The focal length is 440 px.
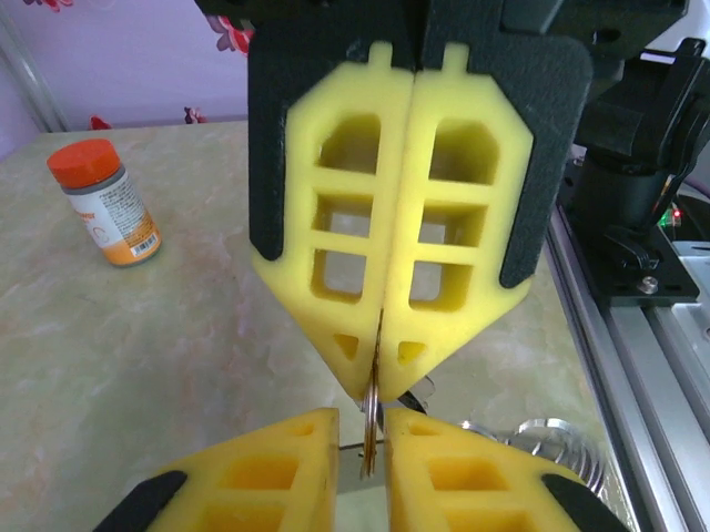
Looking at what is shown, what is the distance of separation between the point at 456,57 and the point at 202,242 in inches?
15.86

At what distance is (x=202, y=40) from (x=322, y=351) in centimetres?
67.5

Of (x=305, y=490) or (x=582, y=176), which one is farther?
(x=582, y=176)

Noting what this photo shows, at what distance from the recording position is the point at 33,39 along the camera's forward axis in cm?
64.7

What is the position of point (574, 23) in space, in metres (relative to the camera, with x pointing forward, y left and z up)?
(0.086, -0.044, 0.049)

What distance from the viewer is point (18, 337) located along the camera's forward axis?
360 millimetres

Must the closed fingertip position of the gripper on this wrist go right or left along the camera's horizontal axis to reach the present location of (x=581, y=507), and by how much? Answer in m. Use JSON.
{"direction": "right", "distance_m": 0.029}

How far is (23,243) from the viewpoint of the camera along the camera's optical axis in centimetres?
46.3

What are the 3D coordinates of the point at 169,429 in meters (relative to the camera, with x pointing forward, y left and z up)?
(0.284, 0.122, -0.107)

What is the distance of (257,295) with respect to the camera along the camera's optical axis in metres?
0.37

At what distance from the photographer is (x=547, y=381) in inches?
11.04

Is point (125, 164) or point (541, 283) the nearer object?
point (541, 283)

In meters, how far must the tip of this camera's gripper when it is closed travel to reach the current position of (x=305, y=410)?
0.20

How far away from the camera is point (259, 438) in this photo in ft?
0.25

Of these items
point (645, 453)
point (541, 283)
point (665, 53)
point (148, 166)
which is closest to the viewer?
point (645, 453)

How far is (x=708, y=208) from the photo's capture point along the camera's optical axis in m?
0.38

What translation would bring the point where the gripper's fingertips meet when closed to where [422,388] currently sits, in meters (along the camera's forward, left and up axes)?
(0.190, -0.043, -0.051)

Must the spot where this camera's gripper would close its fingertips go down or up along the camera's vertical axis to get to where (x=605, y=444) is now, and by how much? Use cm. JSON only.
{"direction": "down", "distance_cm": 7.3}

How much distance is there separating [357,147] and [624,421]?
0.860ft

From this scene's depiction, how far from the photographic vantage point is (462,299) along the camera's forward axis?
0.268 ft

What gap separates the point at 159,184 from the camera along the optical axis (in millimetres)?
527

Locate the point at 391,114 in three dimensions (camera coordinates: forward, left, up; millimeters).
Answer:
(69, -6, 24)

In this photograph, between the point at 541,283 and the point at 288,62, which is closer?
the point at 288,62

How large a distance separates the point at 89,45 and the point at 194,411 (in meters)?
0.63

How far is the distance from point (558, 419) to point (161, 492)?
258mm

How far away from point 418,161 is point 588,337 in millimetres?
290

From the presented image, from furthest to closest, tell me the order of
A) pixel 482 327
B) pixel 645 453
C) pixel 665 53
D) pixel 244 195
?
pixel 244 195, pixel 665 53, pixel 645 453, pixel 482 327
